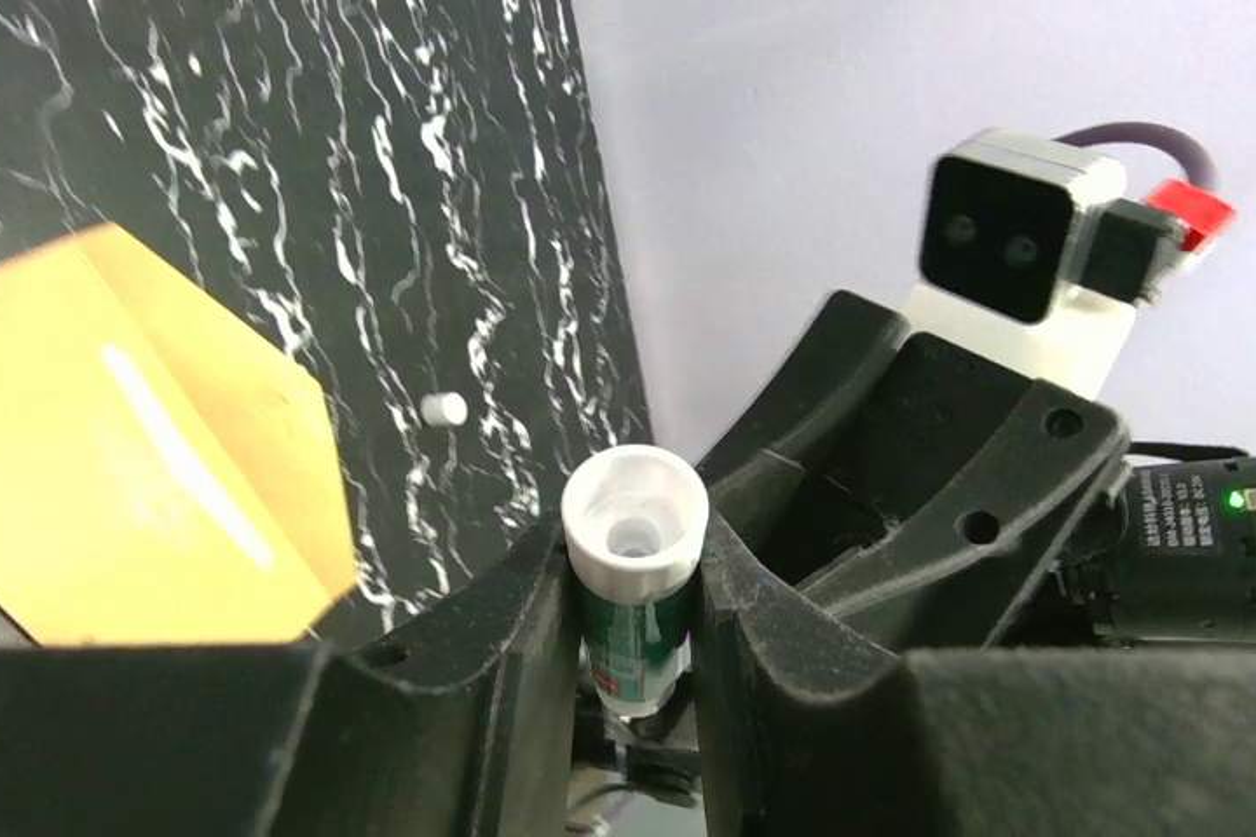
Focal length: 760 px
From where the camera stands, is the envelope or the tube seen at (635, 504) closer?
The tube

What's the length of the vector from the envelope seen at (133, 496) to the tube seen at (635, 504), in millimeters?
~322 mm

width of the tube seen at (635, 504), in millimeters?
~17 mm

